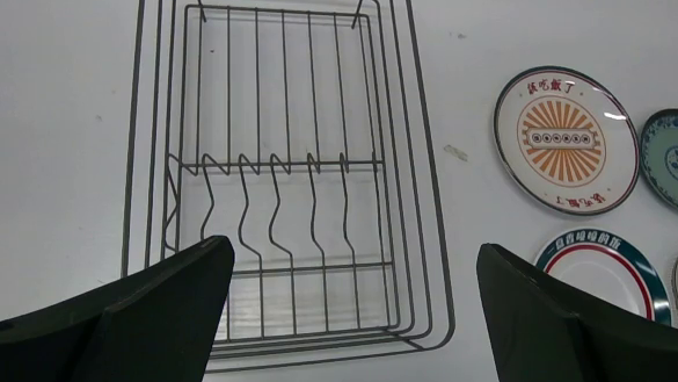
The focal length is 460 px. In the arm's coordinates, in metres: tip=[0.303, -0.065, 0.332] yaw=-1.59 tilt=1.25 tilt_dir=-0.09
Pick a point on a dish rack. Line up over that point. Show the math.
Dish rack: pixel (291, 148)
Where the gripper would land: (294, 326)
Gap right in the image ≈ -0.017 m
Gap up in the image ≈ 0.188 m
Image right, in the arm's axes = (cos(yaw), sin(yaw)) = (cos(-1.59), sin(-1.59)) = (-0.019, -1.000)
Image up, in the arm's axes = (-sin(yaw), cos(yaw)) = (1.000, -0.019)
Move = gap right * image right + gap up * image up = -0.017 * (-0.019, -1.000) + 0.188 * (1.000, -0.019) = (0.188, 0.013) m
Goal = tip + move = (0.303, -0.065) + (0.188, 0.013) = (0.491, -0.052) m
Length of the move = sqrt(0.188^2 + 0.013^2) = 0.188 m
Lined up to begin with (within 0.02 m)? 0.188 >= 0.02, so no
